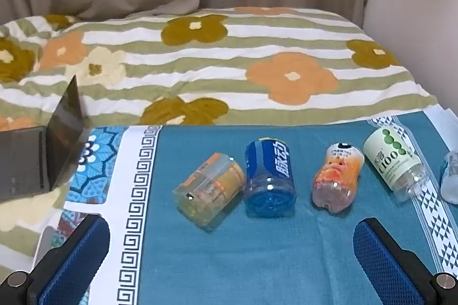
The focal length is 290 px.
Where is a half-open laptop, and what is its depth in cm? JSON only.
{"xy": [33, 152], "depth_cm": 65.9}
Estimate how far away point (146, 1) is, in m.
1.240
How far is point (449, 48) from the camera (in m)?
0.855
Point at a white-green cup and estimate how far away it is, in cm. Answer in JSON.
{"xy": [392, 164], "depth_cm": 35.5}
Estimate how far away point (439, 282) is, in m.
0.061
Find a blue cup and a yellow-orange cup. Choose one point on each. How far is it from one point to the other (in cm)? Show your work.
Blue cup: pixel (269, 177), depth ~ 32.8 cm
Yellow-orange cup: pixel (208, 188), depth ~ 33.0 cm
Difference in the image plane ~ 7.1 cm
Depth difference = 33.0 - 32.8 = 0.2 cm
Total distance = sqrt(difference in the image plane**2 + depth difference**2) = sqrt(7.1**2 + 0.2**2) = 7.1 cm
